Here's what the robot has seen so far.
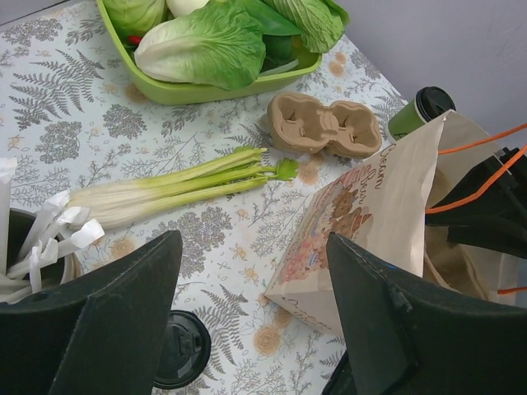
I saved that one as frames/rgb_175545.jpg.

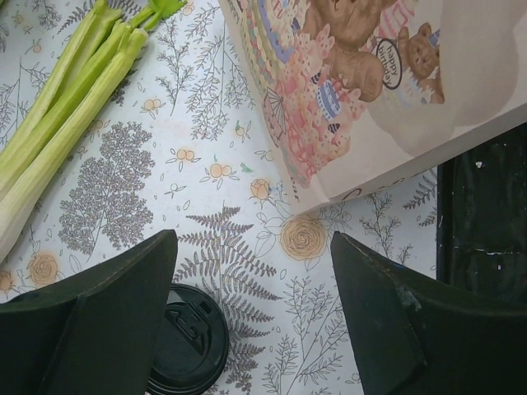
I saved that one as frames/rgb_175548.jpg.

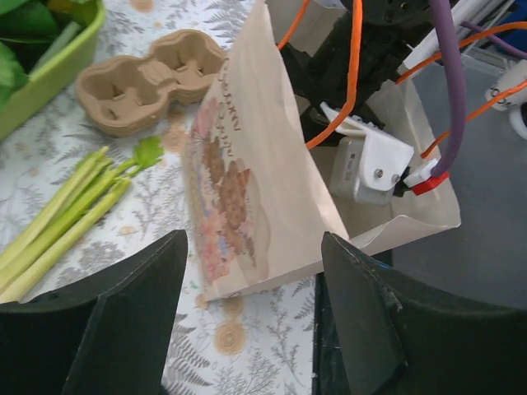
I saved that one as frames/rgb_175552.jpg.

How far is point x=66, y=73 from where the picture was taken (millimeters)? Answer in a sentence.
It's 434 mm away.
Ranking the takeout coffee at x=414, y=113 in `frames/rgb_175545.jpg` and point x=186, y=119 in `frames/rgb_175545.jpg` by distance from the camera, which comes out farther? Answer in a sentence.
The takeout coffee at x=414, y=113 in `frames/rgb_175545.jpg` sits farther back.
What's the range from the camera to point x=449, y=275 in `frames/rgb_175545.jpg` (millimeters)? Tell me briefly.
347 mm, roughly.
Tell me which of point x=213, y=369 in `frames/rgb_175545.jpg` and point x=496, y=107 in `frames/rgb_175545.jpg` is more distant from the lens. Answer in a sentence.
Point x=496, y=107 in `frames/rgb_175545.jpg` is more distant.
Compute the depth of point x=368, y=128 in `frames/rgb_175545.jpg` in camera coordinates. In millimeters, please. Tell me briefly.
598 mm.
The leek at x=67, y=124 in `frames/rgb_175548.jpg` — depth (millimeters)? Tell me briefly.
Somewhere near 287 mm.
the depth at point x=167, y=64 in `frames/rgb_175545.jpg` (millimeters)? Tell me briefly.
Around 420 mm.
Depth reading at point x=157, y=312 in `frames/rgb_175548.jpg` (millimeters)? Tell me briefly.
123 mm, roughly.
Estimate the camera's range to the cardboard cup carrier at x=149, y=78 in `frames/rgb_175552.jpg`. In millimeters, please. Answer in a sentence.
That's 441 mm.
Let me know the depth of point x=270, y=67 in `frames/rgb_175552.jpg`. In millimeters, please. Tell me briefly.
Roughly 213 mm from the viewpoint.
